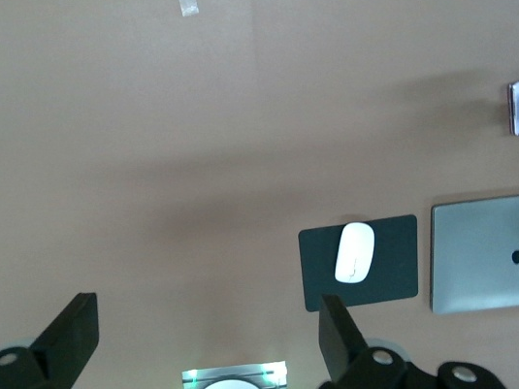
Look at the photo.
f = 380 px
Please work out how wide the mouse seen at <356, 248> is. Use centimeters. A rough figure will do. 6 centimeters
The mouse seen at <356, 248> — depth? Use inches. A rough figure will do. 25 inches
